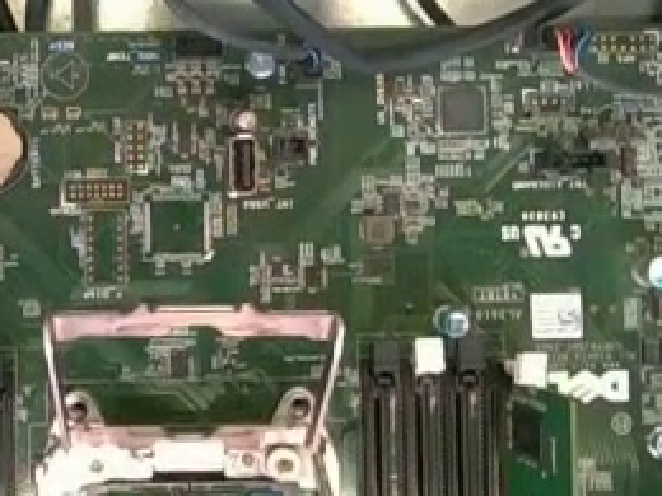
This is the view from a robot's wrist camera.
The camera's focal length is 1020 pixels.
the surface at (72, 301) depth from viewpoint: 25 cm
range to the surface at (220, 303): 26 cm
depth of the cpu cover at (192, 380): 26 cm
